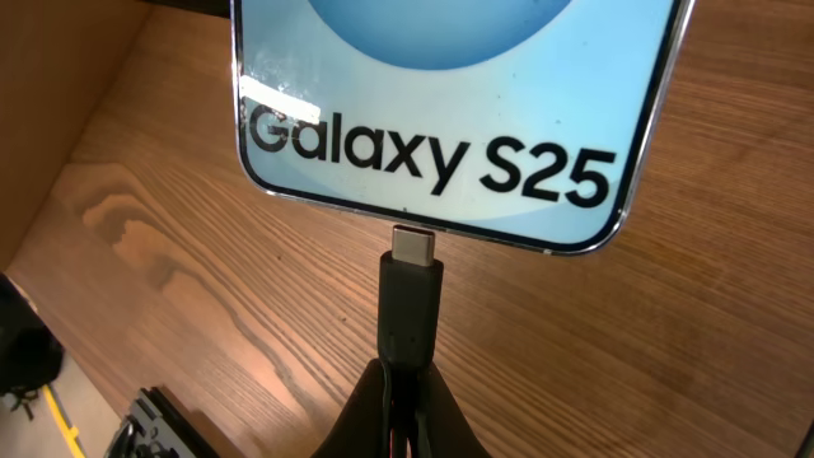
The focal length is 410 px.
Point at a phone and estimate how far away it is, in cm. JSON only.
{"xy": [441, 115], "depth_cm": 6.3}
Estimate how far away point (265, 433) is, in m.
0.393
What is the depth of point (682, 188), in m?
0.308
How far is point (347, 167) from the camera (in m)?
0.069
